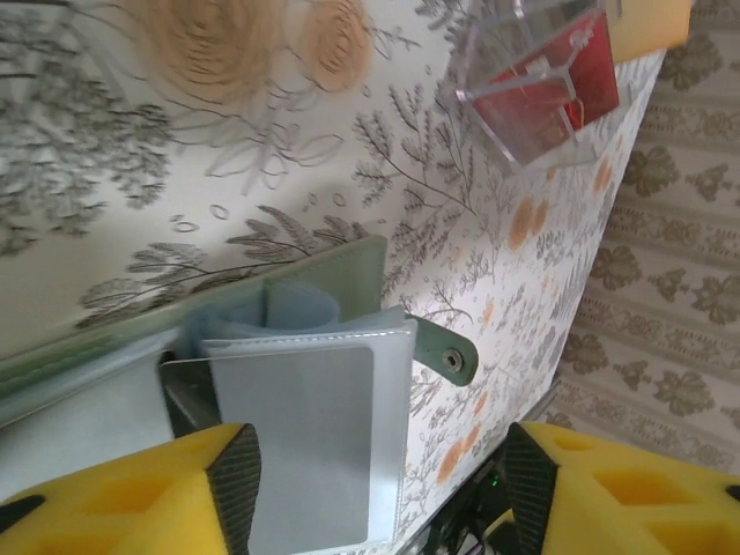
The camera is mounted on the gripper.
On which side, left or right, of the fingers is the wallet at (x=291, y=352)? Left.
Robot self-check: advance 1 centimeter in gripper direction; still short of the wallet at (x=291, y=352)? Yes.
